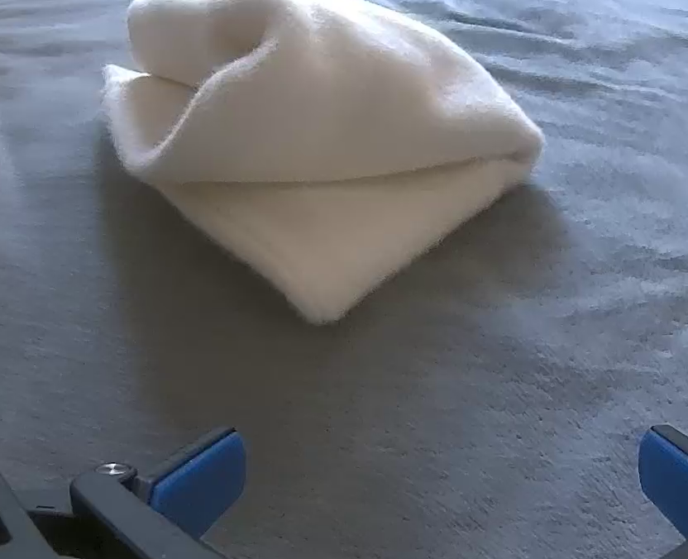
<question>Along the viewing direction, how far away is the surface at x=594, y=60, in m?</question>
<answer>Close to 0.555 metres.</answer>
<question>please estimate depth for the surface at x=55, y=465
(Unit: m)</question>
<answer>0.275 metres, roughly.</answer>
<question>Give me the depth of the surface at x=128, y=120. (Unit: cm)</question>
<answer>It's roughly 38.8 centimetres from the lens.</answer>
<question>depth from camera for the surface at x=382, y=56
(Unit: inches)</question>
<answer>That's 13.2 inches.</answer>
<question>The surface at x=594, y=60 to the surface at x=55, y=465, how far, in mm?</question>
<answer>Just about 573 millimetres.</answer>
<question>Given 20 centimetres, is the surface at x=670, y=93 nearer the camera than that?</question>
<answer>No.</answer>
